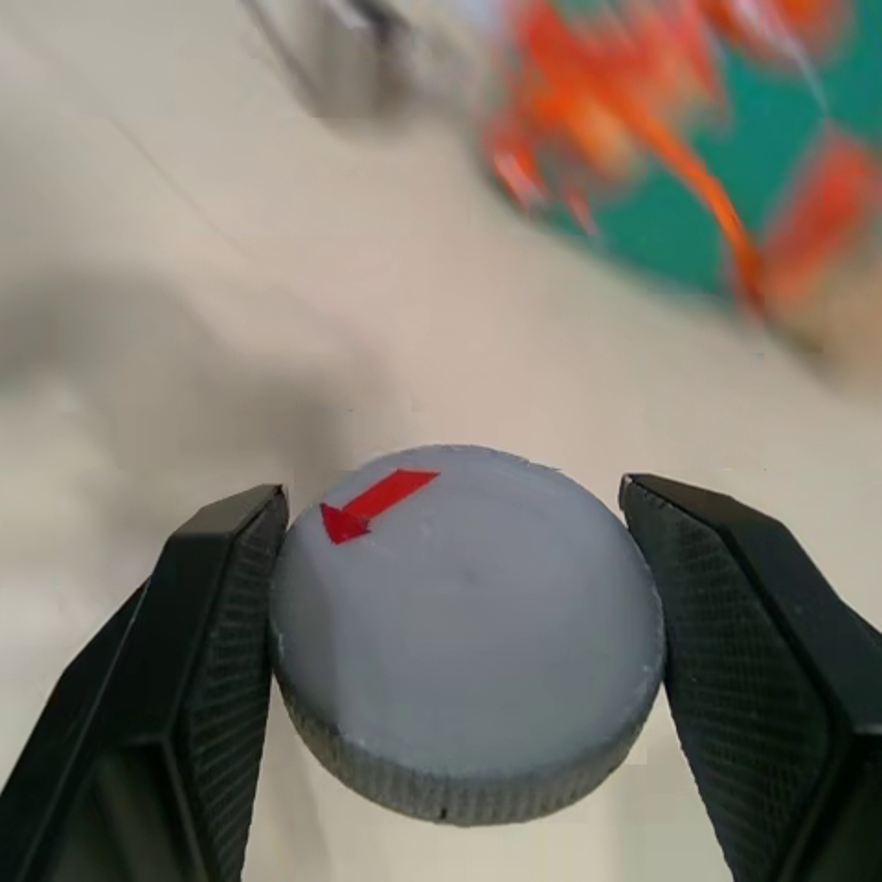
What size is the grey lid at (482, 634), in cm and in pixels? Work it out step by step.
Real size: about 4.5 cm
Opposite edges: (274, 634), (662, 634)
Size in pixels = 662 - 274 = 388 px
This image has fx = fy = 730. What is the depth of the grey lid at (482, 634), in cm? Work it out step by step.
Distance = focal length * real size / size in pixels = 730 * 4.5 / 388 = 8.5 cm
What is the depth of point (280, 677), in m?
0.08
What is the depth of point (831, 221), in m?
0.43
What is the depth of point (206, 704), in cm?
6.3
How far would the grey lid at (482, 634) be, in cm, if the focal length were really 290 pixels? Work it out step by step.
Distance = focal length * real size / size in pixels = 290 * 4.5 / 388 = 3.4 cm
